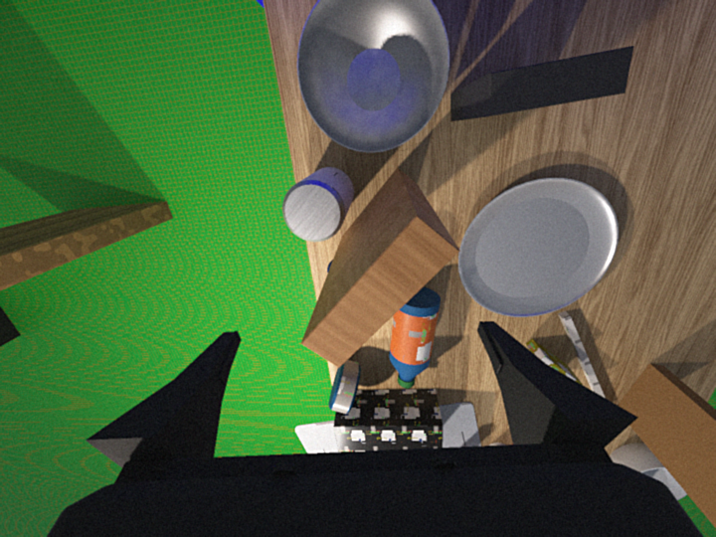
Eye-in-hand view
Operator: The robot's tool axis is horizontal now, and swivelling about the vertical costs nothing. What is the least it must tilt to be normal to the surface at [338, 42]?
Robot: 51°
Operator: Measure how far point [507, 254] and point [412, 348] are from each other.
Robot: 7.8 inches
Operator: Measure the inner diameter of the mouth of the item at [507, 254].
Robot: 8.2 inches
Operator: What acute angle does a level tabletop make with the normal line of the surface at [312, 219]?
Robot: 90°
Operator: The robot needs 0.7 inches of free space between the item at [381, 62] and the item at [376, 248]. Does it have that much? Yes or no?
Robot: yes
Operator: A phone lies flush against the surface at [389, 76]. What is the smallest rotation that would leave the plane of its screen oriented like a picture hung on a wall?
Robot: 90°
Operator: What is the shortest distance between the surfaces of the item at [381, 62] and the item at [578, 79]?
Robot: 0.7 inches
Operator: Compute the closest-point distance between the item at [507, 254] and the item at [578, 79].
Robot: 3.3 inches
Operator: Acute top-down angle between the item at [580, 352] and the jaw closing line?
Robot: 59°
